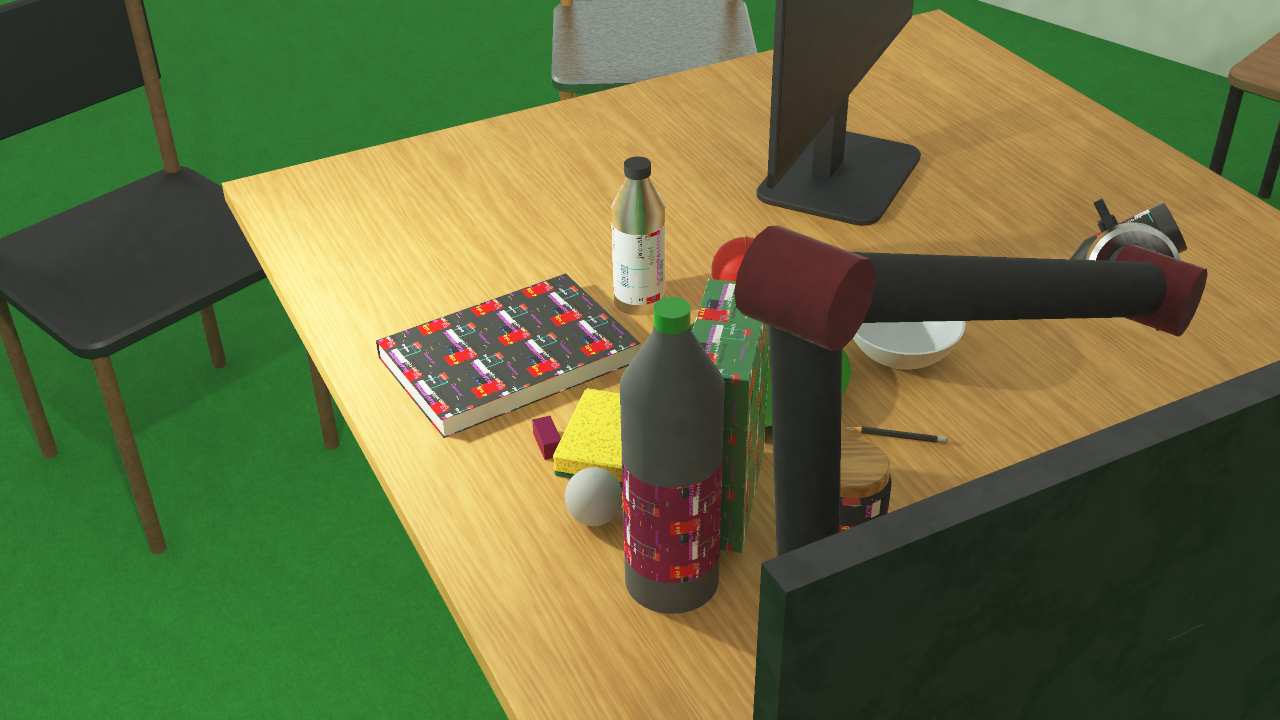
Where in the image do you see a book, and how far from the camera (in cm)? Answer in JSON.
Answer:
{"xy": [506, 353], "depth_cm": 157.4}

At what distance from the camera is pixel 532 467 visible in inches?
57.48

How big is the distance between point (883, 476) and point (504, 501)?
1.262 feet

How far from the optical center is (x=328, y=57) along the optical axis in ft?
13.457

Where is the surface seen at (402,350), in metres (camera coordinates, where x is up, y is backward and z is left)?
(0.011, -1.581, 0.264)

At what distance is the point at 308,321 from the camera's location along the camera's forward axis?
65.78 inches

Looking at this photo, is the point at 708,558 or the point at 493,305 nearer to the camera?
the point at 708,558

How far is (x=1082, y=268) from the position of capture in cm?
97.8

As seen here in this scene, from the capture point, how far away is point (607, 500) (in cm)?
135.7

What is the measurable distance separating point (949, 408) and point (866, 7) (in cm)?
57.8

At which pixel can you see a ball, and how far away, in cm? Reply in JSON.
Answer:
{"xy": [593, 496], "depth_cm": 135.4}

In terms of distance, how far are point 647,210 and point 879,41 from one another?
1.695 feet

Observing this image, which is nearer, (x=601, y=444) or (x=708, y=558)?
(x=708, y=558)

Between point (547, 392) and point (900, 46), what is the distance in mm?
1014

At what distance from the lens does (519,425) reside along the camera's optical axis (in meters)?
1.514

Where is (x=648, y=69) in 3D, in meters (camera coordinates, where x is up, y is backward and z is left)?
(0.608, -2.974, -0.018)

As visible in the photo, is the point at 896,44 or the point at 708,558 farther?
the point at 896,44

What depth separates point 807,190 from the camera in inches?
73.84

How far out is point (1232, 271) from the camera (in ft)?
5.672
